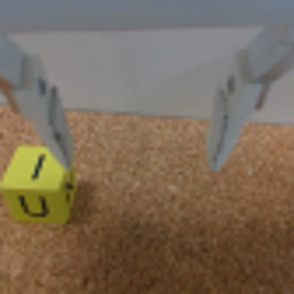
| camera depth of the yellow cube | 212 mm |
